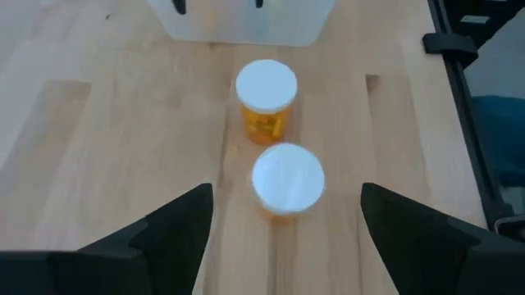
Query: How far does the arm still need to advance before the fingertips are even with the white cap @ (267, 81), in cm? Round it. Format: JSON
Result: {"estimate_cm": 10}
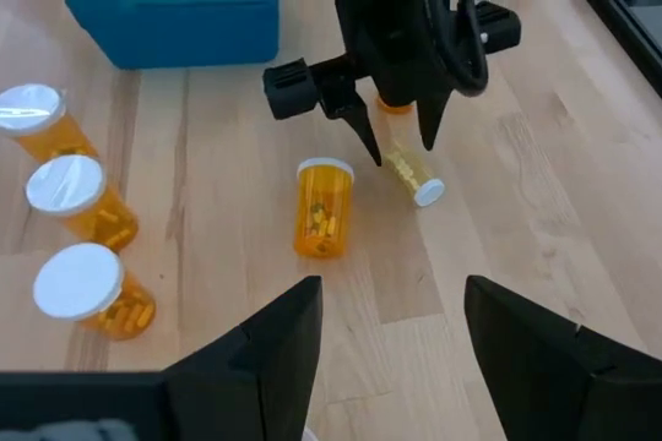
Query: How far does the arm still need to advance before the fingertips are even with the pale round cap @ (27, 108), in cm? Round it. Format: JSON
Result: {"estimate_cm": 19}
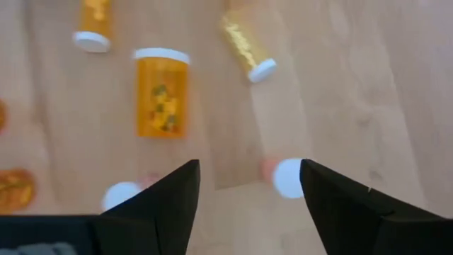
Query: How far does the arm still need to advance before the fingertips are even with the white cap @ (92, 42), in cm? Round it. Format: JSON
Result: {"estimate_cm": 11}
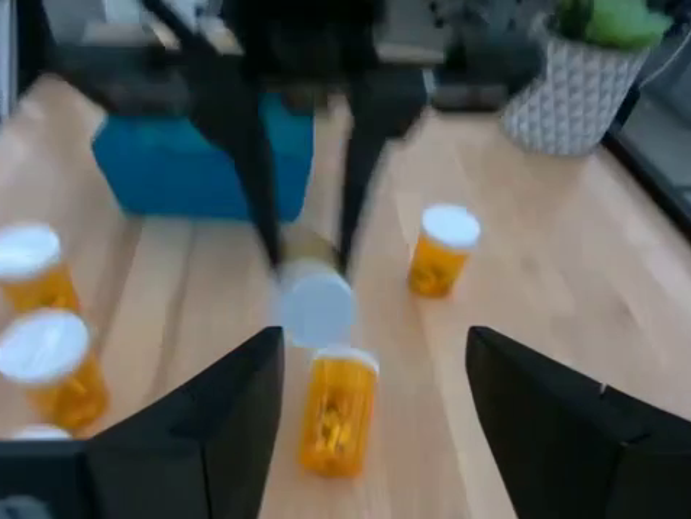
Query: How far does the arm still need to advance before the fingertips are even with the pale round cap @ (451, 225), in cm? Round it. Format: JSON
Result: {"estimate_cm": 24}
